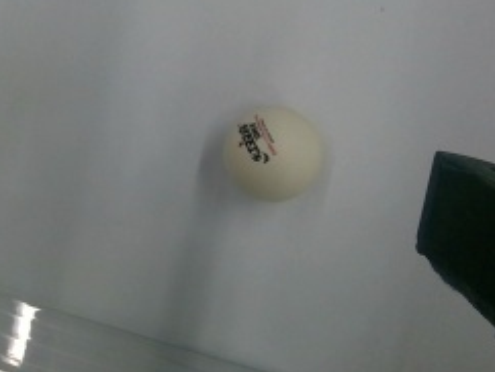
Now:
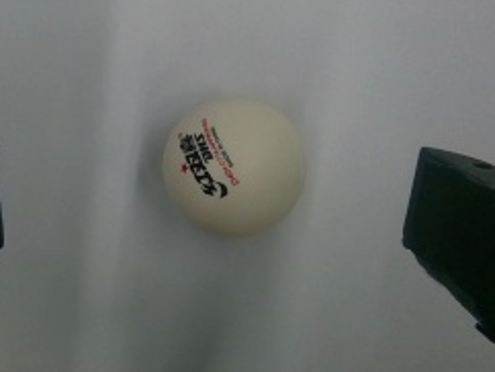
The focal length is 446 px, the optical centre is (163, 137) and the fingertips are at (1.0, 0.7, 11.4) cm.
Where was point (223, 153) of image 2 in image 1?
[268, 134]
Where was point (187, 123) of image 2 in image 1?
[243, 118]
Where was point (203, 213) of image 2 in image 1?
[250, 174]
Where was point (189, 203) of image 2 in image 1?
[240, 167]
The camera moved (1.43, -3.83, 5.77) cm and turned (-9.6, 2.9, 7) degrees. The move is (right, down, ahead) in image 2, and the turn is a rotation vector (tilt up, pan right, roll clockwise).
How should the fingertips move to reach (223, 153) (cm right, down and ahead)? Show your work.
Same point in image 1: (268, 134)
Lens distortion: small
With the camera's turn undone = (268, 134) rotated by (9.6, -2.9, -7) degrees = (240, 47)
Shift in y = 47 - 153 = -106 px
Pixels from centre = 47 - 137 = -90 px
Depth = (focal length · move down - pixels from centre · move ahead) / shift = (446 · (-3.83) - (-90) · 5.77) / (-106) = (-1708.18 - (-519.3)) / (-106) = -1188.88 / (-106) = 11.2 cm
Right of the camera = (x - centre x) · depth / focal length = (223 - 163) · 11.2 / 446 = 1.5 cm
Down from the camera = (y - centre y) · depth / focal length = (153 - 137) · 11.2 / 446 = 0.4 cm
From the fingertips = (right, down, depth) - fingertips = (1.5, 0.4, 11.2) - (1.0, 0.7, 11.4) = (0.5, -0.3, -0.2) cm
Is that point where the fingertips would close? yes
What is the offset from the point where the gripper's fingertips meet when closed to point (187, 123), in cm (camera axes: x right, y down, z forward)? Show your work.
Same point in image 1: (243, 118)
Lens distortion: small
With the camera's turn undone = (243, 118) rotated by (9.6, -2.9, -7) degrees = (214, 34)
Shift in y = 34 - 123 = -89 px
Pixels from centre = 34 - 137 = -103 px
Depth = (focal length · move down - pixels from centre · move ahead) / shift = (446 · (-3.83) - (-103) · 5.77) / (-89) = (-1708.18 - (-594.31)) / (-89) = -1113.87 / (-89) = 12.5 cm
Right of the camera = (x - centre x) · depth / focal length = (187 - 163) · 12.5 / 446 = 0.7 cm
Down from the camera = (y - centre y) · depth / focal length = (123 - 137) · 12.5 / 446 = -0.4 cm
From the fingertips = (right, down, depth) - fingertips = (0.7, -0.4, 12.5) - (1.0, 0.7, 11.4) = (-0.3, -1.1, 1.1) cm
Is that point where the fingertips would close? no
